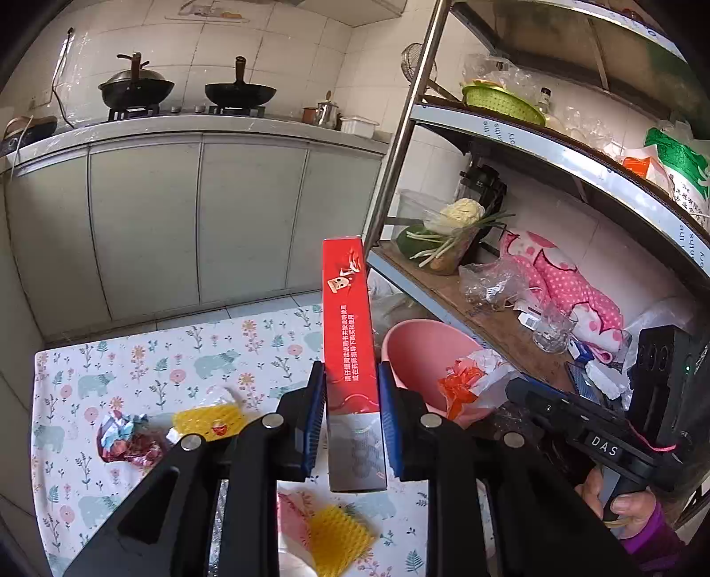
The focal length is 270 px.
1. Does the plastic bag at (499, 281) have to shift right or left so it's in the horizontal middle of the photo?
left
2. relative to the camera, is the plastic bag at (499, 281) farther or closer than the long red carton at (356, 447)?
farther
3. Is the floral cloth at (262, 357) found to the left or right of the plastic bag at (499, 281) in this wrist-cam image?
left
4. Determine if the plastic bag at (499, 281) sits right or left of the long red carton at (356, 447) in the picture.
right
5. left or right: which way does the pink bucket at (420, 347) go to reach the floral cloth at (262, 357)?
left
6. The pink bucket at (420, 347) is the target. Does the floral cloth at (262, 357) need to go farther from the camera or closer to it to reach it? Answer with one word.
farther
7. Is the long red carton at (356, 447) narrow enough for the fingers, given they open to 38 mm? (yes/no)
yes
